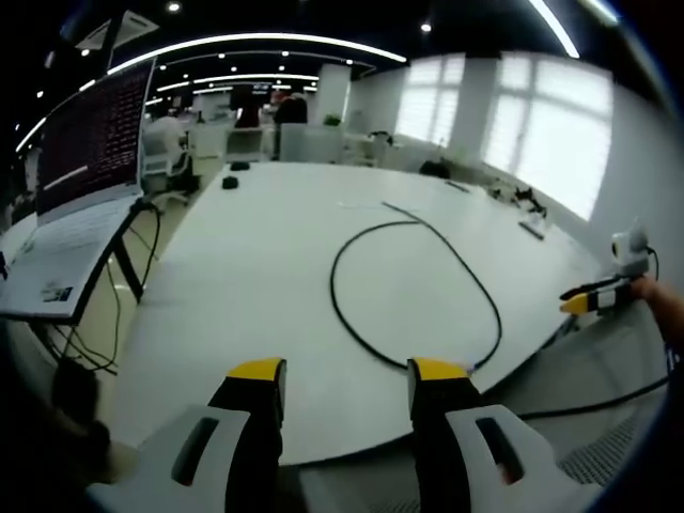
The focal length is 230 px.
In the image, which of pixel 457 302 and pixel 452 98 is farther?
pixel 452 98

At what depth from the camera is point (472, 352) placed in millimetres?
284

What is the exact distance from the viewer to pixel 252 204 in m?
0.602

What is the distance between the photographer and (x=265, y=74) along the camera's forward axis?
4035 mm

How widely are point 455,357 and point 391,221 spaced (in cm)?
42.8

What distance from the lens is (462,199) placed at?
3.390 feet

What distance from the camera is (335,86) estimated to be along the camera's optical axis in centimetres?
418.5

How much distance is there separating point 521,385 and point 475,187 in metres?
1.606

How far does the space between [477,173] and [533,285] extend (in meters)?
2.306

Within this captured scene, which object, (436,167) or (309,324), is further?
(436,167)

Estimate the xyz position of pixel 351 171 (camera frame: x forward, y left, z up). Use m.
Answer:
(1.074, -0.027, 0.438)

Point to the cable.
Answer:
(463, 263)

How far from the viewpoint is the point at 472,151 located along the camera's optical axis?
92.24 inches

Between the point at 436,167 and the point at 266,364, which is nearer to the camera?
the point at 266,364

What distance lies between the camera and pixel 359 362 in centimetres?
26.1

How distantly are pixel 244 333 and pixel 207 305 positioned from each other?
0.272 feet

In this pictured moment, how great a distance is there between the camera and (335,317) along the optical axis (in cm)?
31.8

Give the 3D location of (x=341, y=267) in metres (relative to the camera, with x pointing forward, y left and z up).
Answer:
(0.417, 0.008, -0.016)
